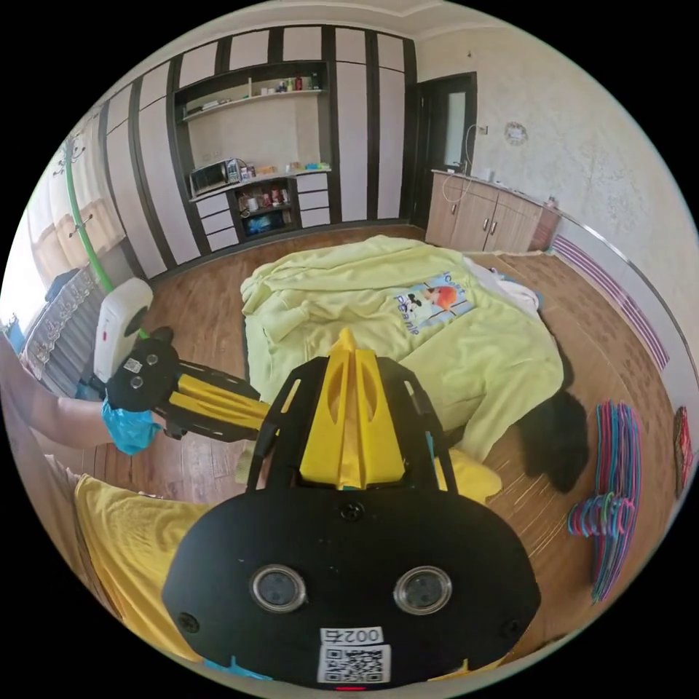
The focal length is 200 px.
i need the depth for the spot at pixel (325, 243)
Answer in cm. 221.9 centimetres.
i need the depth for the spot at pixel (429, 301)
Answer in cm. 45.6 centimetres.
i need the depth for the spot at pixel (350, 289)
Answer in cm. 48.3 centimetres.
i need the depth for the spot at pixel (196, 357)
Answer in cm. 119.4 centimetres.
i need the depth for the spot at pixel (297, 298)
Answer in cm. 44.7 centimetres.
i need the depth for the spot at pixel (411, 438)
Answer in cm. 7.0 centimetres.
